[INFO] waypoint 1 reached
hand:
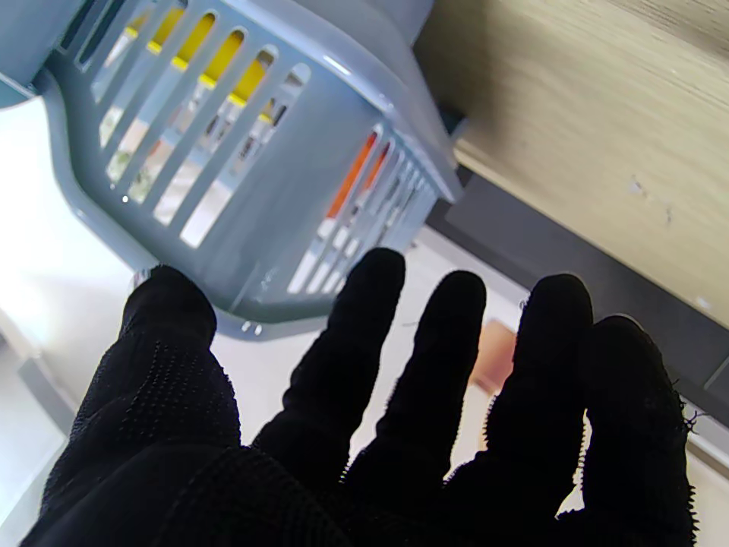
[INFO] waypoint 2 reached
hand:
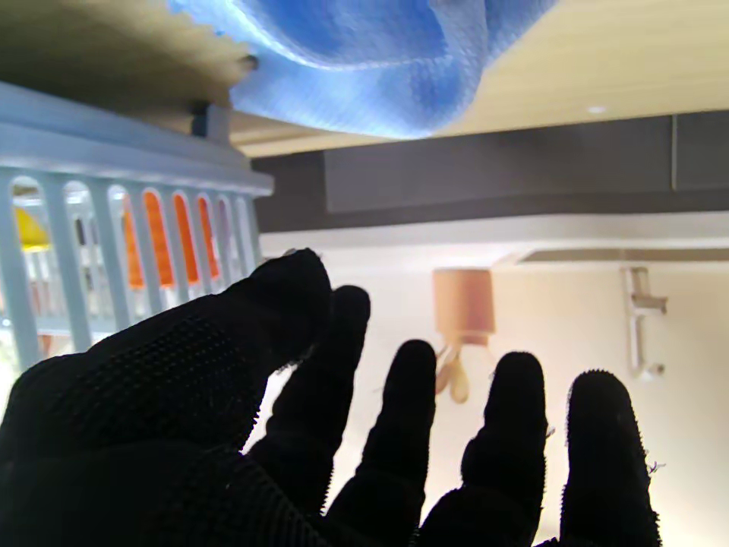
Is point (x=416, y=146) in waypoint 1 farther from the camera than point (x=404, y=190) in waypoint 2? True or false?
False.

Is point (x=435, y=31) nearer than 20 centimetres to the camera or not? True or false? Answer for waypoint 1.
False.

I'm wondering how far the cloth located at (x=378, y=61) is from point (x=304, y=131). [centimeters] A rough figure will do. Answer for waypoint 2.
27

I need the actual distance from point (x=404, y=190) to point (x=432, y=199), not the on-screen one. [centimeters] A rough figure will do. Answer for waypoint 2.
4

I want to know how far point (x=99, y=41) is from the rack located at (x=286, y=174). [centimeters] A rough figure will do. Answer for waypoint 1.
14

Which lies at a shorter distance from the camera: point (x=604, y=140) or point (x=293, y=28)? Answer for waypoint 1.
point (x=293, y=28)

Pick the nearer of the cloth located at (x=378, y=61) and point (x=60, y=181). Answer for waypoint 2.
cloth located at (x=378, y=61)

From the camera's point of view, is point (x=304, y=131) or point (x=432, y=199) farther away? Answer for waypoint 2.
point (x=432, y=199)

